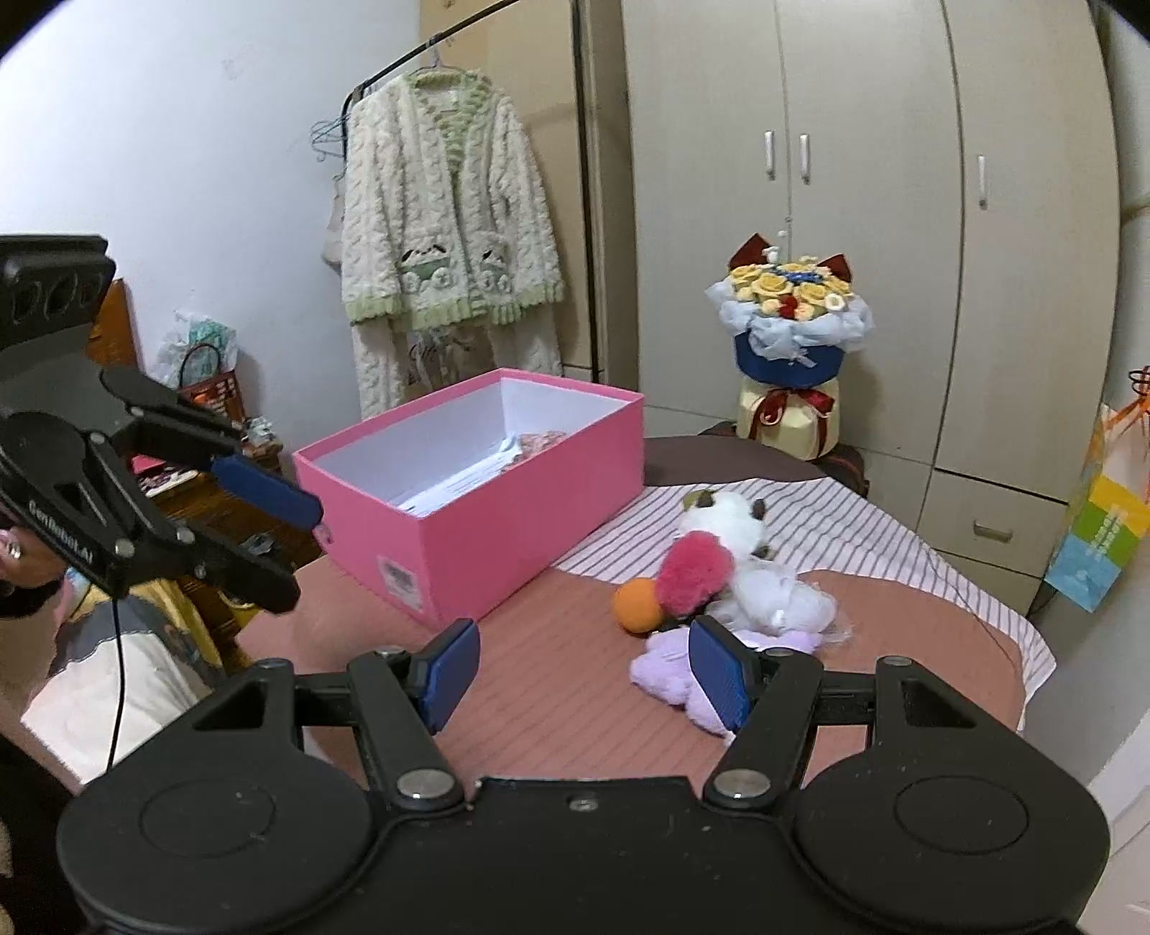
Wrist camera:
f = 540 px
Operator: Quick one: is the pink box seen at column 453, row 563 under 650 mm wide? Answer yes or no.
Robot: Yes.
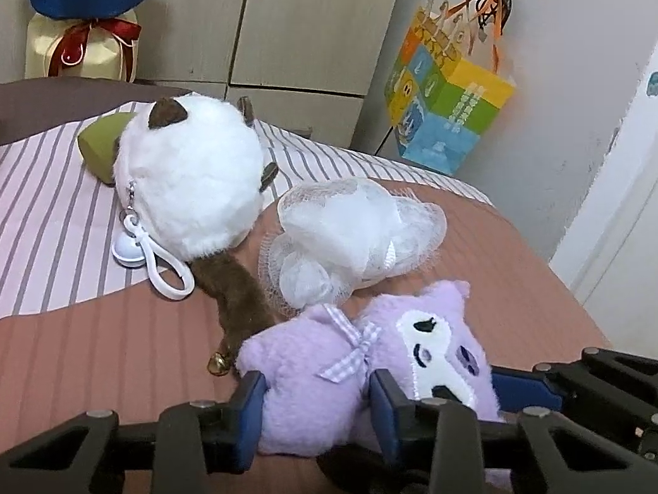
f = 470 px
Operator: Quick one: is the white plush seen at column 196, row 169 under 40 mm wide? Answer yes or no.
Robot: No.
